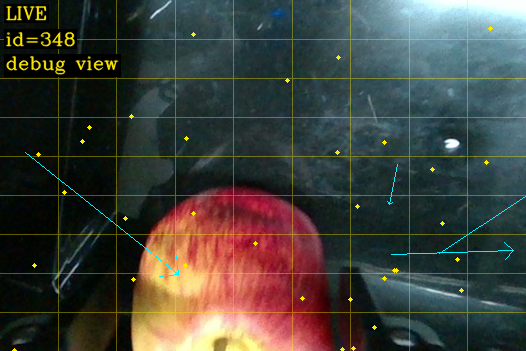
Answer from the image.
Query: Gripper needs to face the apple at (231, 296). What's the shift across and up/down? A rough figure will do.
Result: right 4 millimeters, up 17 millimeters
